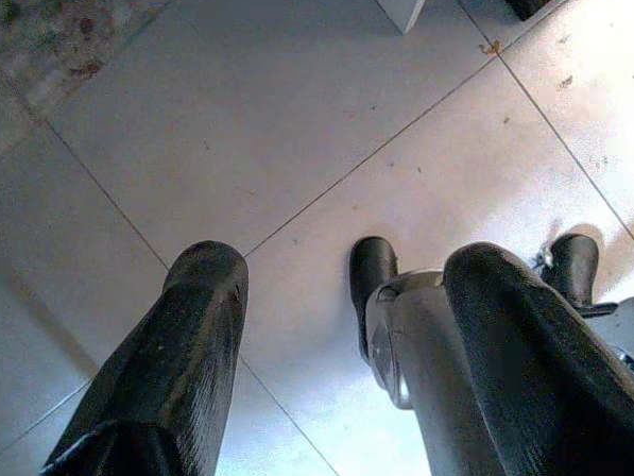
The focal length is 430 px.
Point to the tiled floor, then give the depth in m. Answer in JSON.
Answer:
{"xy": [297, 145], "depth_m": 0.637}

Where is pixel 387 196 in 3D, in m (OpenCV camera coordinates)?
(0.102, -0.061, 0.629)

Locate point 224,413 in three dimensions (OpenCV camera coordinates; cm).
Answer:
(-1.8, 3.4, 8.3)

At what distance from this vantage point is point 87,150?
0.668 meters

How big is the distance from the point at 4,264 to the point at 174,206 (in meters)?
0.296

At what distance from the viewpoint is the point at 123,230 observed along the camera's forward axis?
0.666 meters

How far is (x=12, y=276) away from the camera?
68.8 cm

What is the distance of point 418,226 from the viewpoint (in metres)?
0.628

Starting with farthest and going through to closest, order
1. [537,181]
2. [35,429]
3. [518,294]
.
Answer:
[35,429]
[537,181]
[518,294]

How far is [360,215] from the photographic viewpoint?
635mm

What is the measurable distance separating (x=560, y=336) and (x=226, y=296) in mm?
56

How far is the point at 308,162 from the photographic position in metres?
0.636

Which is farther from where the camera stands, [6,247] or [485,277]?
[6,247]

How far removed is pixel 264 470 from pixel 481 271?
694 mm

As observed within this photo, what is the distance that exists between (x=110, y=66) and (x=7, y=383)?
1.739ft

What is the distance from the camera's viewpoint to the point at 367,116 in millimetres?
626

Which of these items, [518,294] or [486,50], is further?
[486,50]

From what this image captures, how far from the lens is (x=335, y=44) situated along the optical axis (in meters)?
0.627
